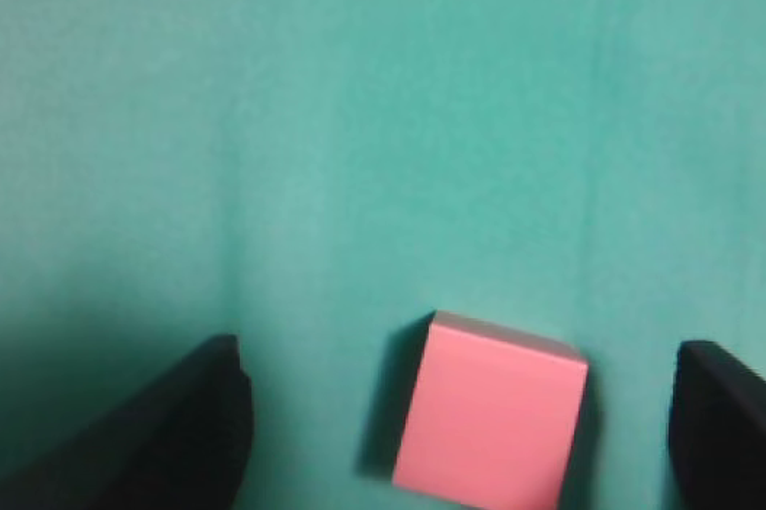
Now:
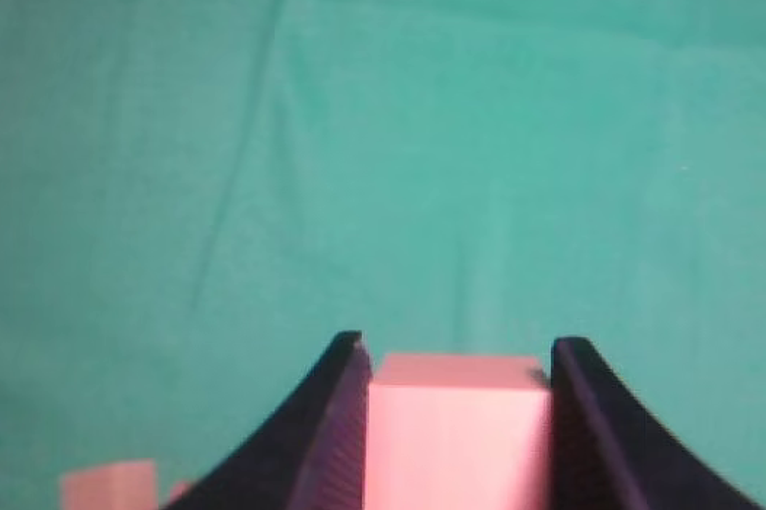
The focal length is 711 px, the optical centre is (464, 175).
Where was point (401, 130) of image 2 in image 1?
out of view
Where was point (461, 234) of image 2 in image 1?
[225, 123]
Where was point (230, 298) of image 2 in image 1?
out of view
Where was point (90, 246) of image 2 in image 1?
out of view
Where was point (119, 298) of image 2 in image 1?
out of view
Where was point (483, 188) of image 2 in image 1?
[267, 18]
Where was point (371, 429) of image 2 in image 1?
moved
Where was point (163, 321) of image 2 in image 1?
out of view
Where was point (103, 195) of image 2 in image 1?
out of view
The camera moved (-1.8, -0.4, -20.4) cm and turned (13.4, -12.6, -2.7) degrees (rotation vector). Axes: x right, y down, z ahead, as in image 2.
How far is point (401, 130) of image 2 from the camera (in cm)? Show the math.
In image 1: out of view, so can't triangulate
Estimated depth ≈ 42.0 cm
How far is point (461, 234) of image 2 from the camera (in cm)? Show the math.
In image 1: (225, 123)
Lens distortion: small
Corrected for the turn = (225, 123) rotated by (-13.4, 12.6, 2.7) degrees = (388, 282)
Parallax in x = 388 - 461 = -73 px
Pixels from centre = 388 - 464 = -76 px
Depth = (focal length · move right - pixels from centre · move ahead) / parallax = (711 · (-1.8) - (-76) · (-20.4)) / (-73) = (-1279.8 - 1550.4) / (-73) = -2830.2 / (-73) = 38.8 cm
